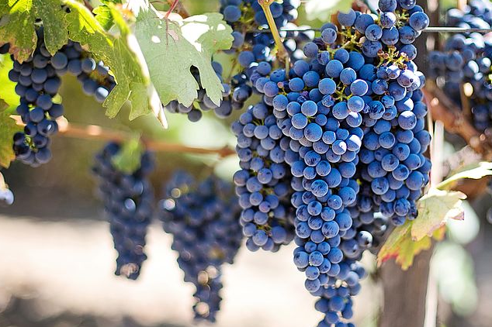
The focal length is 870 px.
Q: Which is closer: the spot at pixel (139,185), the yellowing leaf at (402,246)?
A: The yellowing leaf at (402,246).
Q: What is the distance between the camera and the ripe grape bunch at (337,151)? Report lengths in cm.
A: Approx. 56.4 cm.
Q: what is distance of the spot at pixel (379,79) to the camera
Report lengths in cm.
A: Approx. 57.6 cm.
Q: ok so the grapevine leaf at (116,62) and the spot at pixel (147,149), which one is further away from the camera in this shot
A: The spot at pixel (147,149).
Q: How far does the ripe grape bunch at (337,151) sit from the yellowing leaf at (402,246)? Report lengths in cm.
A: Approx. 11.2 cm.
